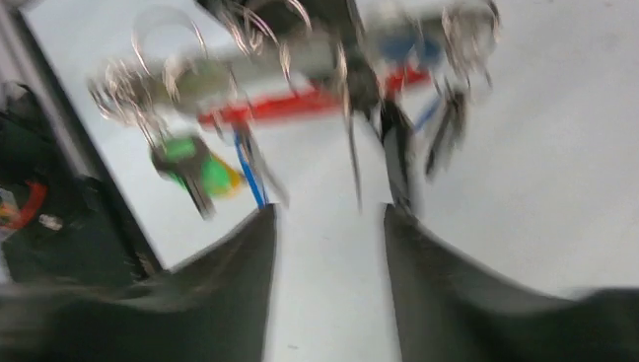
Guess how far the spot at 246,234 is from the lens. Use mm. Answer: 111 millimeters.
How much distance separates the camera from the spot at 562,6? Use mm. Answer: 362 millimeters.
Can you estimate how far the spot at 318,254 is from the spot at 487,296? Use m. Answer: 0.292 meters.
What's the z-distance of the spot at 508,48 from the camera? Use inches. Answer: 14.3 inches.
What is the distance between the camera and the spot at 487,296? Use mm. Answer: 71 millimeters.
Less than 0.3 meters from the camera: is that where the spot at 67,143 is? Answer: No.
